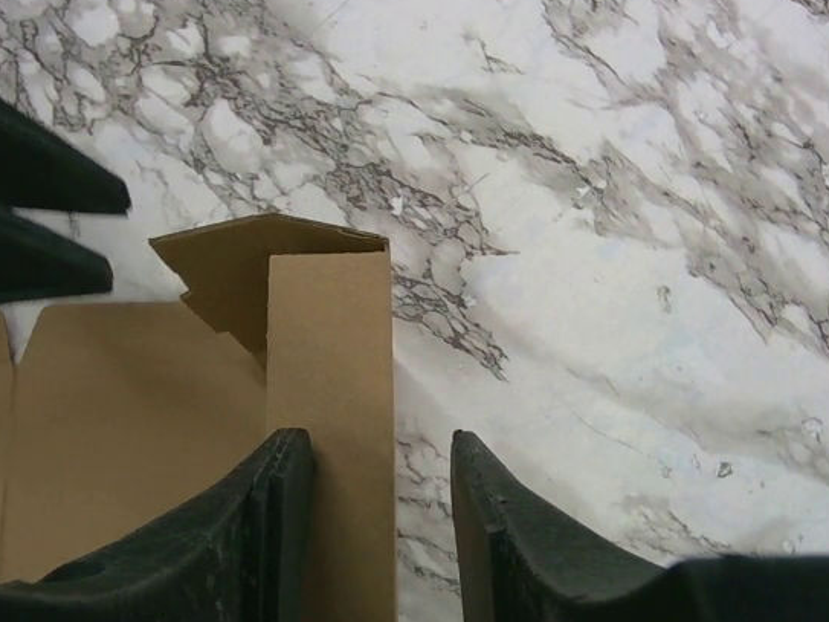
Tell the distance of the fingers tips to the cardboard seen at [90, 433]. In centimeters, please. 18.4 cm
